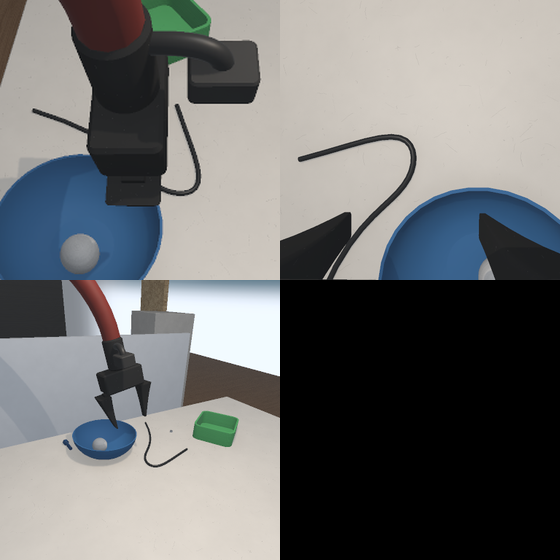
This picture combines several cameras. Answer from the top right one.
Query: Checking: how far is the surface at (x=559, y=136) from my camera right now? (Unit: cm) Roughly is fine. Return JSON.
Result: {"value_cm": 25}
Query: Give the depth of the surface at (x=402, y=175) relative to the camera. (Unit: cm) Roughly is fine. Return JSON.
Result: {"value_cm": 29}
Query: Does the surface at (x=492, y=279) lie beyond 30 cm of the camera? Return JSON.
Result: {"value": false}
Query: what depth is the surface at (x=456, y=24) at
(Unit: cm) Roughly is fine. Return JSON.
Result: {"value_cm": 29}
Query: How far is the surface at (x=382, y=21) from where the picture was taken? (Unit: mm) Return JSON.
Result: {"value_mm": 308}
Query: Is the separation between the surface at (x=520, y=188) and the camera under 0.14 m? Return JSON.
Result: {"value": false}
